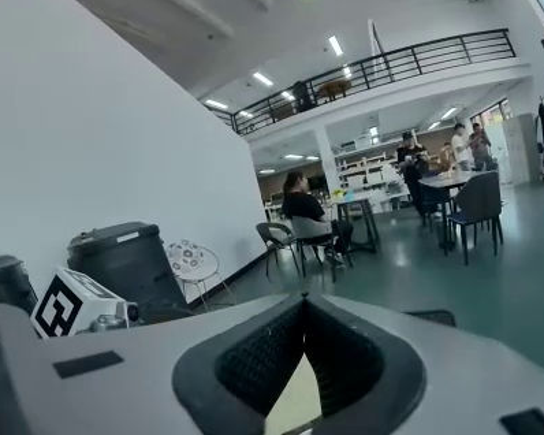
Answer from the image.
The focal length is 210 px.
Find out if the spot at pixel (209, 49) is farther than 3.5 m from the camera

Yes.

Find out if the spot at pixel (182, 227) is farther than 1 m from the camera

Yes.

Find out if the spot at pixel (112, 160) is farther than 4 m from the camera

No.

Find out if the spot at pixel (424, 193) is farther than 2 m from the camera

Yes.

Find out if the spot at pixel (233, 283) is farther than 1 m from the camera

Yes.

Find out if the spot at pixel (116, 186) is farther than 1 m from the camera

Yes.

If I'm looking through this camera, how far away is the spot at pixel (382, 89)?

3.43 m.

